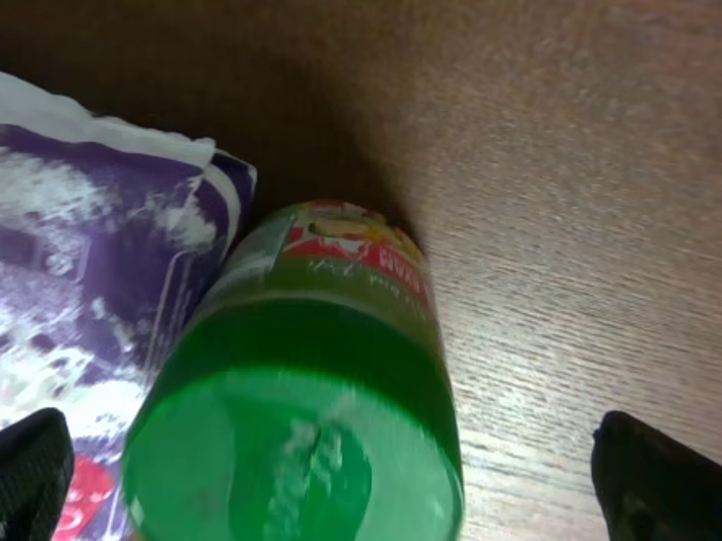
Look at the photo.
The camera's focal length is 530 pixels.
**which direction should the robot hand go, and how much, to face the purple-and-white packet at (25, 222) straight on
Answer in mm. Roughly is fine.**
Left 65 mm; up 29 mm

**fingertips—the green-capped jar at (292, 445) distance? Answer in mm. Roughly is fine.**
Approximately 6 mm

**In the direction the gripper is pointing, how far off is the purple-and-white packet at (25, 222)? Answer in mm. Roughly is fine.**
Approximately 33 mm

